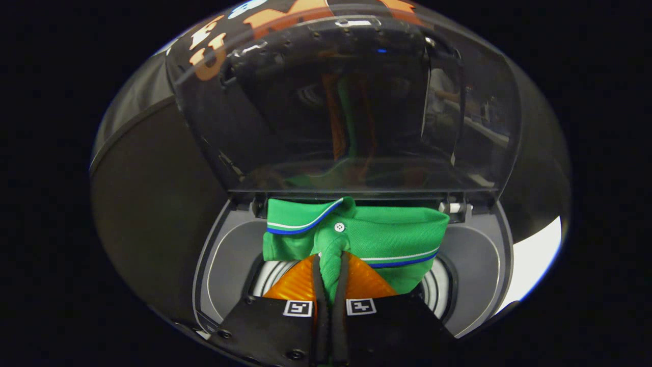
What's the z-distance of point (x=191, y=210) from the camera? Point (x=191, y=210) lies at roughly 22.0 centimeters from the camera.
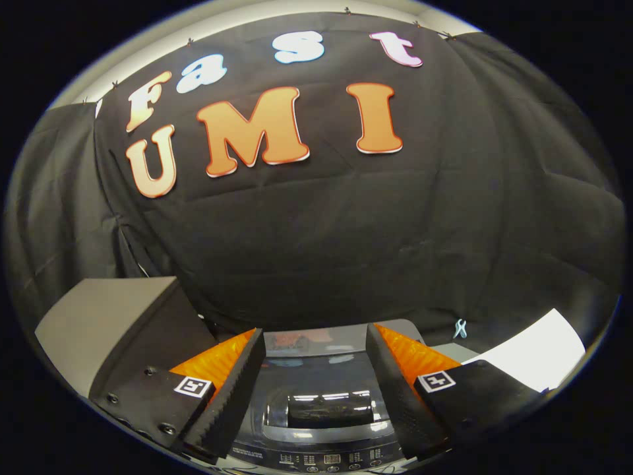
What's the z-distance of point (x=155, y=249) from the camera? Point (x=155, y=249) lies at roughly 83.4 centimeters from the camera.
